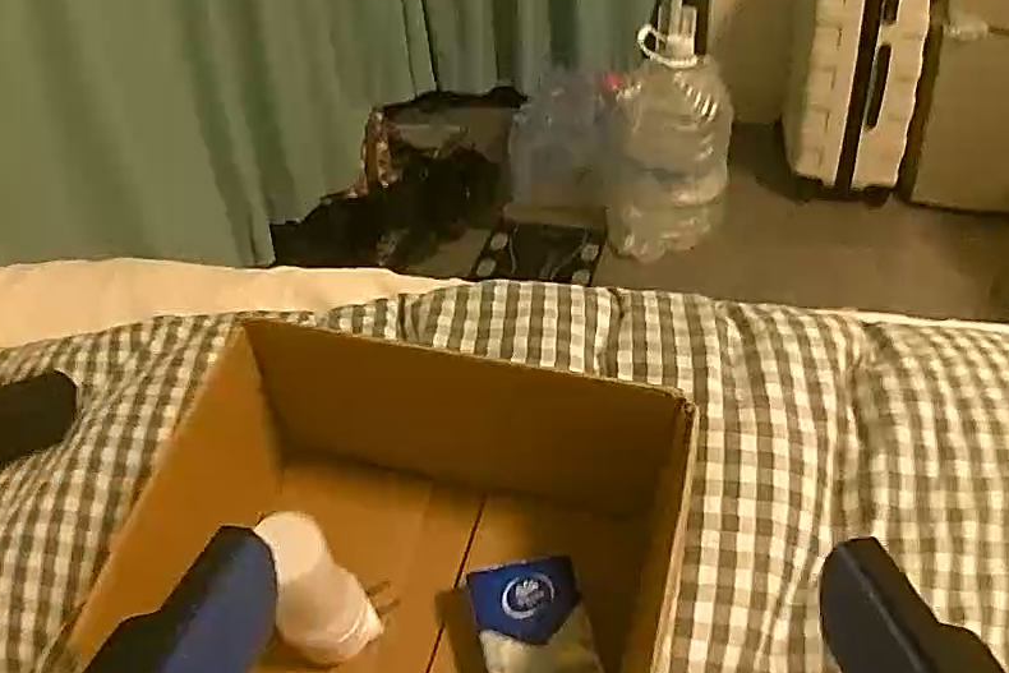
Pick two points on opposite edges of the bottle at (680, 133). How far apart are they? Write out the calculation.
Actual size: about 24.5 cm
Endpoints: (616, 130), (730, 136)
Apparent size = sqrt((730 - 616)^2 + (136 - 130)^2) = 114 px
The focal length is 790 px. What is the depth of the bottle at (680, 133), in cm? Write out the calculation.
Distance = focal length * actual size / apparent size = 790 * 24.5 / 114 = 169.8 cm
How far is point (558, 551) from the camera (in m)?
0.399
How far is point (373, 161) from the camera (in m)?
1.940
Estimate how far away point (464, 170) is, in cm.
183.6
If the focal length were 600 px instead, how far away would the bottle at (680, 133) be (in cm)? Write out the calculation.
Distance = focal length * actual size / apparent size = 600 * 24.5 / 114 = 128.9 cm
